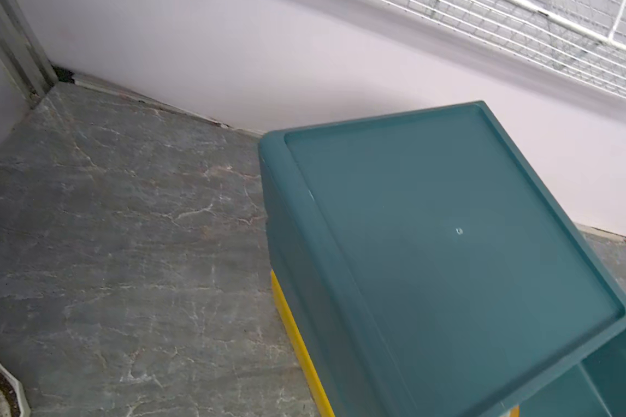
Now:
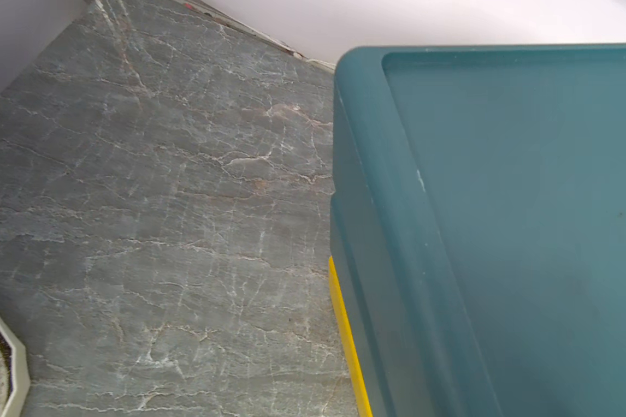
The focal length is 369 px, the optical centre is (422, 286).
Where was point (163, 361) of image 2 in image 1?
[142, 377]
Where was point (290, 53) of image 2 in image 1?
[218, 125]
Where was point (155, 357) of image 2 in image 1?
[136, 375]
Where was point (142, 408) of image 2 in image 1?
[130, 415]
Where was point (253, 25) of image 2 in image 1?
[183, 106]
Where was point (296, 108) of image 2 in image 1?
[229, 168]
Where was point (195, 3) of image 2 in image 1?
[131, 94]
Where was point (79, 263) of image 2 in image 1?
[59, 311]
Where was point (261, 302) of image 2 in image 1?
[219, 320]
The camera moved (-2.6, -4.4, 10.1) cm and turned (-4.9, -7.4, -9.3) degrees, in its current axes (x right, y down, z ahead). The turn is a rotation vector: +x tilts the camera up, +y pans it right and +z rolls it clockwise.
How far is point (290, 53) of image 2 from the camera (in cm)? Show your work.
In image 1: (218, 125)
Lens distortion: small, but non-square pixels can throw off triangulation
Estimated depth: about 41.1 cm
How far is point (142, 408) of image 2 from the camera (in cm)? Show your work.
In image 1: (130, 415)
Lens distortion: small, but non-square pixels can throw off triangulation
Estimated depth: about 26.4 cm
